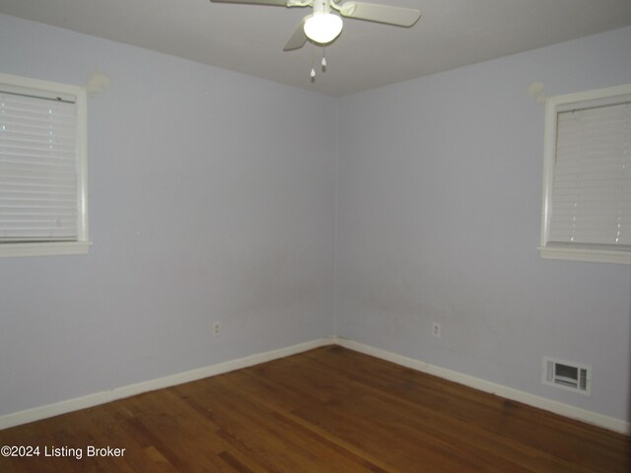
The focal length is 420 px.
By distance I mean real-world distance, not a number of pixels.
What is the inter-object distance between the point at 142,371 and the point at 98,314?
0.57 m

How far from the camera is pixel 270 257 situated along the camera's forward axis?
400 centimetres

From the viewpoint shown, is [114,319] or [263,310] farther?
[263,310]

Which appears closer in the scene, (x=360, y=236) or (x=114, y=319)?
(x=114, y=319)

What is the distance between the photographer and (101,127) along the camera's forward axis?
298cm

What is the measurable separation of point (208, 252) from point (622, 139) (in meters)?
3.08

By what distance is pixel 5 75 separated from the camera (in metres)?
2.62

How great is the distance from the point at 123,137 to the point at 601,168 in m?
3.30

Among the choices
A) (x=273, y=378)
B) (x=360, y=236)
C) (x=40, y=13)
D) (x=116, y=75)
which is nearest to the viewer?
(x=40, y=13)

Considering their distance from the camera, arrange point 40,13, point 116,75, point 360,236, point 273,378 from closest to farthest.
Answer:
1. point 40,13
2. point 116,75
3. point 273,378
4. point 360,236

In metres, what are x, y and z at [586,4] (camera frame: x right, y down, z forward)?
(1.51, -1.30, 2.37)

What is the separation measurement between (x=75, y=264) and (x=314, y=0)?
91.4 inches

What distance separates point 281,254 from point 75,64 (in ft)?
7.29

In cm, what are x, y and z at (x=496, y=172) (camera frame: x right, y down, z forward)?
(140, -49, 329)

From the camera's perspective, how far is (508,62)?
10.5 ft

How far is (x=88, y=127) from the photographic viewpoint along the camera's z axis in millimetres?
2928

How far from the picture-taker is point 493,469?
234cm

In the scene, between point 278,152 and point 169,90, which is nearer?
point 169,90

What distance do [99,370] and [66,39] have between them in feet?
7.46

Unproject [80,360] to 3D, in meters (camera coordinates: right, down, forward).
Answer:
(-1.63, 0.86, 2.95)

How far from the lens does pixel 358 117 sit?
428cm

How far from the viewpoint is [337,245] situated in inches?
179

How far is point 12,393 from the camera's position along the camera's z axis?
2.70m
